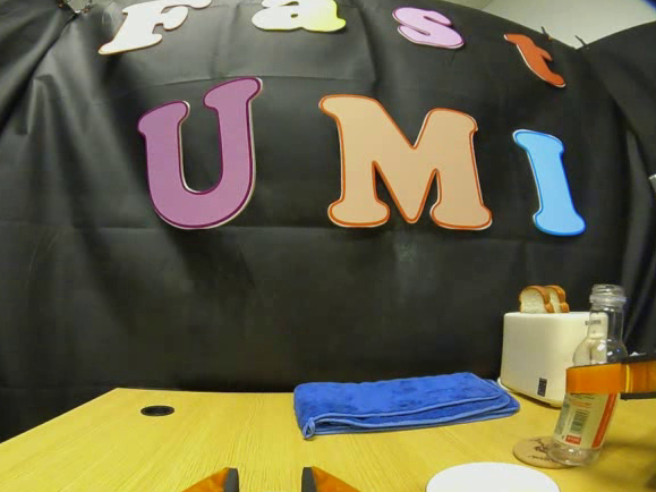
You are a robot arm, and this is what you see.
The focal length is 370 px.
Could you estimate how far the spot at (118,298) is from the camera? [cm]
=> approximately 58.9 cm
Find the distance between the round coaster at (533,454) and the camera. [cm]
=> approximately 28.2 cm
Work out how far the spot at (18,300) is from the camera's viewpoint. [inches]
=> approximately 17.9 in
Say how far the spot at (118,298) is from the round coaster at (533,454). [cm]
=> approximately 70.7 cm
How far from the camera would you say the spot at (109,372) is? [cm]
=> approximately 56.0 cm
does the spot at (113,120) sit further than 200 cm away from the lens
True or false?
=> false
